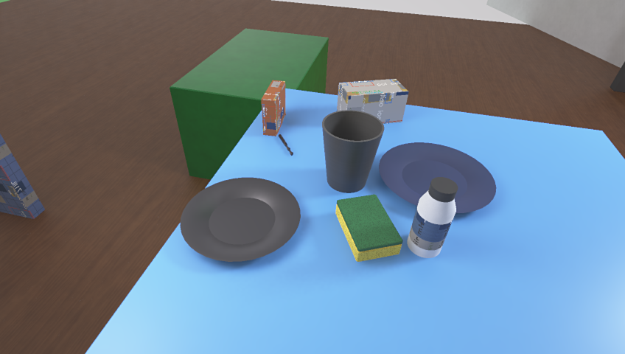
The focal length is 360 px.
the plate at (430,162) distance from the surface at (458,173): 4.9 cm.
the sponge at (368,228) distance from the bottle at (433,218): 8.2 cm.
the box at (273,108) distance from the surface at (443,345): 44.4 cm.
